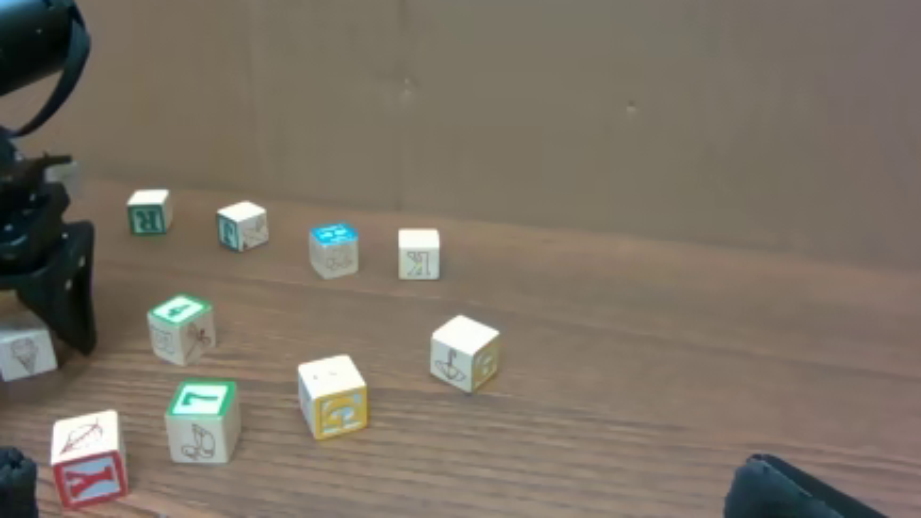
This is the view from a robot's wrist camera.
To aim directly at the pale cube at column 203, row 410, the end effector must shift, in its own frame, down.
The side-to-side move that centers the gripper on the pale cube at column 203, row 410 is 9.9 cm to the left.
